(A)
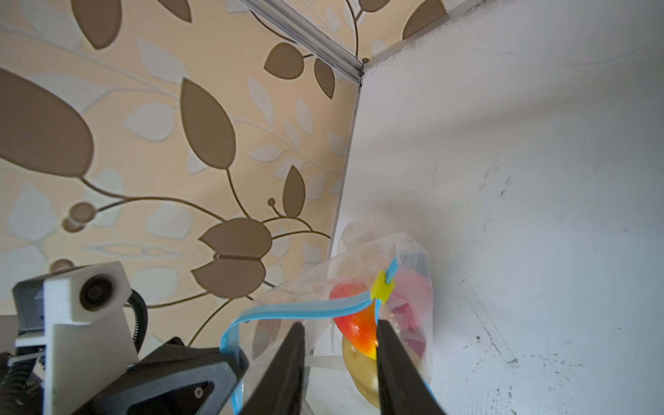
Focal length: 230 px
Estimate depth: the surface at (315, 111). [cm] 56.3 cm
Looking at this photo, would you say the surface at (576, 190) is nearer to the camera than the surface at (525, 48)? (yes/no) yes
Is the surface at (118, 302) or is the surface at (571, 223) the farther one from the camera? the surface at (571, 223)
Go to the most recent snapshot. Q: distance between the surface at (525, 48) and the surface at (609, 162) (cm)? 16.4 cm
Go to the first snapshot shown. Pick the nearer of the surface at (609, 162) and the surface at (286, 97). the surface at (609, 162)
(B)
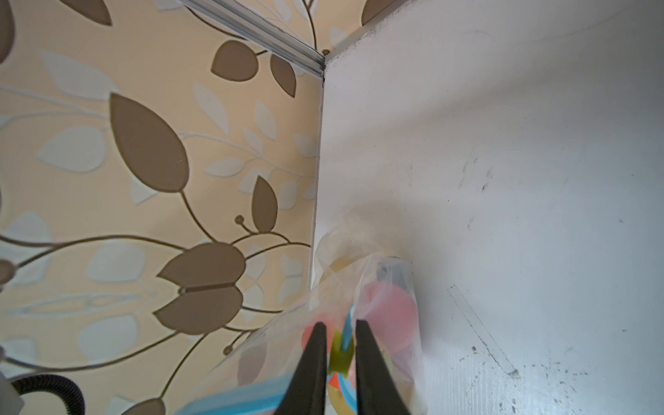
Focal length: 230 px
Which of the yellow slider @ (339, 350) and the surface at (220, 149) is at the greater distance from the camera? the surface at (220, 149)
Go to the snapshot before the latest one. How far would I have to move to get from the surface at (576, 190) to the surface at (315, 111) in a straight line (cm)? 48.5 cm
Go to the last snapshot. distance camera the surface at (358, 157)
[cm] 40.6 cm
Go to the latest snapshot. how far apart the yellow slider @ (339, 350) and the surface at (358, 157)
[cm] 34.7 cm
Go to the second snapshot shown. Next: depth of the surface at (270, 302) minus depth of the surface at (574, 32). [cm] 29.2 cm
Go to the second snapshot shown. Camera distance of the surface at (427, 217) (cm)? 30.0 cm
